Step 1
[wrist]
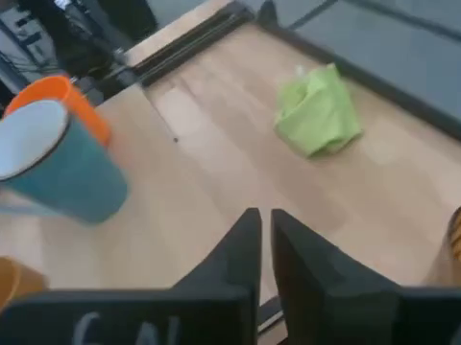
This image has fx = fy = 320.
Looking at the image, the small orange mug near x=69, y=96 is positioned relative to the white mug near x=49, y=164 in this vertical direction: up.
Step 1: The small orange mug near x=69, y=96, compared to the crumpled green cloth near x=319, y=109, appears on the left side in the image.
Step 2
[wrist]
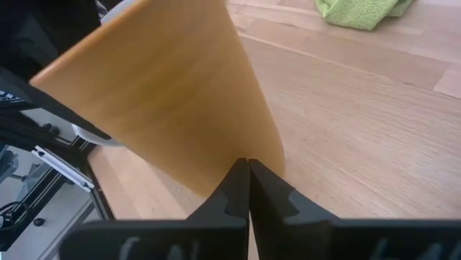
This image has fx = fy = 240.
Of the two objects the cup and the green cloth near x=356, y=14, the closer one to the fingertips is the cup.
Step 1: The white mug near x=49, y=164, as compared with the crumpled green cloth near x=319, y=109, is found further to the left in the image.
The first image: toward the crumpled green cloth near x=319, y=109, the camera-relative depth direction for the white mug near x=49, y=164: farther
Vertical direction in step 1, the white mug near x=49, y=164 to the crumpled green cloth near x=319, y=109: up.
